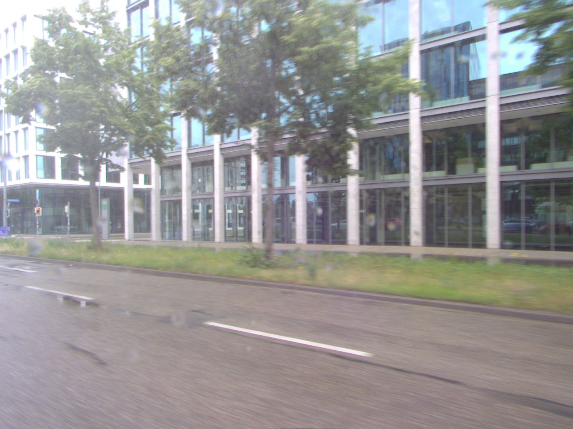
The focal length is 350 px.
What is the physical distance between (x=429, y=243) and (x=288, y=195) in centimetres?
1147

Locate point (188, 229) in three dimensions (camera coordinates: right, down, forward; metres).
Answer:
(-8.08, 1.21, 29.51)

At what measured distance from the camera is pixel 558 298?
21.7 ft

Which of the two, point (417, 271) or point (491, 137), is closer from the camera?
point (417, 271)

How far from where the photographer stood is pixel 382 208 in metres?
21.9

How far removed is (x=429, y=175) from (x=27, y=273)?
20430mm

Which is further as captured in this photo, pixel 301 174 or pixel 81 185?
pixel 81 185

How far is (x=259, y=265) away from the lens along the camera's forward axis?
10.6 meters

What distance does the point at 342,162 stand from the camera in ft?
37.6

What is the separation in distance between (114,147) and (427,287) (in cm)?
1378

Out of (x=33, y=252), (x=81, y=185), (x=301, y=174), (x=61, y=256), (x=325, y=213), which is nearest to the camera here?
(x=61, y=256)

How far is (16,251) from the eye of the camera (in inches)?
691

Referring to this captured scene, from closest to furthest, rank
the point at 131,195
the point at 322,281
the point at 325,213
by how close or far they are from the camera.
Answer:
the point at 322,281
the point at 325,213
the point at 131,195

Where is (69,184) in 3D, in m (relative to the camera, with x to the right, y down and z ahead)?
(-29.09, -3.89, 48.67)

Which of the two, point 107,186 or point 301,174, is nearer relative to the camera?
point 301,174

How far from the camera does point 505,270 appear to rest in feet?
34.0

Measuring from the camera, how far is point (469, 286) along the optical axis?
7.71m

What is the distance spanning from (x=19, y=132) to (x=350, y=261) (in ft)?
179

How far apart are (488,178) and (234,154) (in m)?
18.0

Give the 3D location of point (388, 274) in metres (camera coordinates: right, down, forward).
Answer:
(2.79, 1.57, 9.45)

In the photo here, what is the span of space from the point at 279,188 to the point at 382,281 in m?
18.8

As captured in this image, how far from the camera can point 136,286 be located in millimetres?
8619

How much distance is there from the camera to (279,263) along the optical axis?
1070 centimetres
